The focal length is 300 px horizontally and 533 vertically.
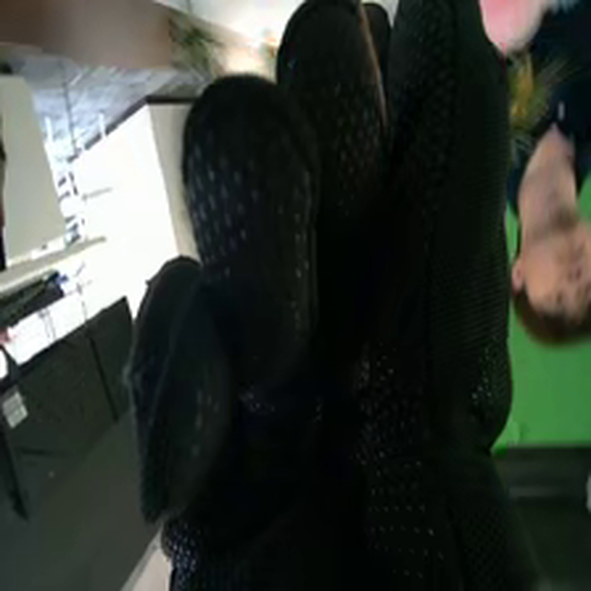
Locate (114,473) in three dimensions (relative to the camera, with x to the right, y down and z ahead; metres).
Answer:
(-0.419, 0.230, 0.675)

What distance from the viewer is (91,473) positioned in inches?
25.56

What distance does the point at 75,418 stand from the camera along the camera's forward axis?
647 millimetres

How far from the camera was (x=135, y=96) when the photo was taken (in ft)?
8.10

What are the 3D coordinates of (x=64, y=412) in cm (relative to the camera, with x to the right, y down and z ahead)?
(-50.3, 14.4, 63.6)

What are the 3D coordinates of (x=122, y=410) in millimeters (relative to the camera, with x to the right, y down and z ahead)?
(-422, 157, 712)

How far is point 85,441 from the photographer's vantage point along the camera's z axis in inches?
25.68

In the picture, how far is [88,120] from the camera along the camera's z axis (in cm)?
242.5

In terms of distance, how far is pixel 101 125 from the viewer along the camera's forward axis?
2602 mm

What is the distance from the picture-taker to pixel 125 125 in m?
2.69

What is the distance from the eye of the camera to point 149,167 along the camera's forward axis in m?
2.71

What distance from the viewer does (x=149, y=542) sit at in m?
0.69
